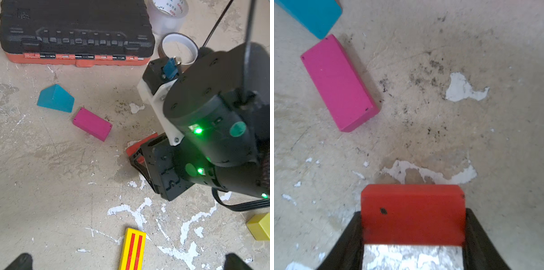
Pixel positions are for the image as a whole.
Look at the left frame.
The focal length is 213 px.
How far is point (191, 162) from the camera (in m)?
0.225
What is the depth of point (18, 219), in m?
0.291
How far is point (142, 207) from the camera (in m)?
0.333
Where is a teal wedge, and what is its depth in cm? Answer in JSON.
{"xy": [56, 98], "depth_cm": 34.5}
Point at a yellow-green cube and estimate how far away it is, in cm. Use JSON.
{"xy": [262, 226], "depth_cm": 33.1}
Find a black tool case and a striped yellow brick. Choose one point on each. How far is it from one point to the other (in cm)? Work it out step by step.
Black tool case: at (76, 11), depth ≈ 37.9 cm
Striped yellow brick: at (132, 253), depth ≈ 29.1 cm
Difference across the image ≈ 37.4 cm
Depth difference = 37.9 − 29.1 = 8.8 cm
Straight-line distance = √(difference across the image² + depth difference²) = √(37.4² + 8.8²) = 38.4 cm
